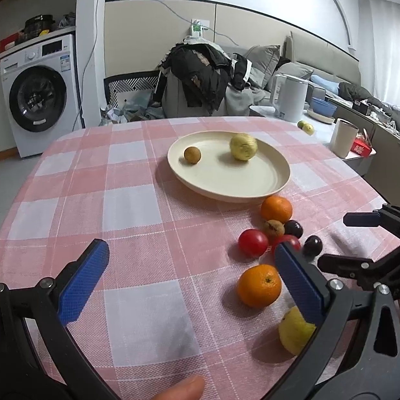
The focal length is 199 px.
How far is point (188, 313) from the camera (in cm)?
17.4
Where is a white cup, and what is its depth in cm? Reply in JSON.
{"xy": [343, 137], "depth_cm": 68.3}
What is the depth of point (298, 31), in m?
2.007
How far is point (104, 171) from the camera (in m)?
0.370
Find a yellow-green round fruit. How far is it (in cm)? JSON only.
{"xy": [243, 146], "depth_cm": 38.6}
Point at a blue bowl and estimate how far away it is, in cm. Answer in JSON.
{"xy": [323, 106], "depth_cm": 112.6}
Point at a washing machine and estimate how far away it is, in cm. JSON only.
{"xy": [39, 94], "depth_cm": 127.6}
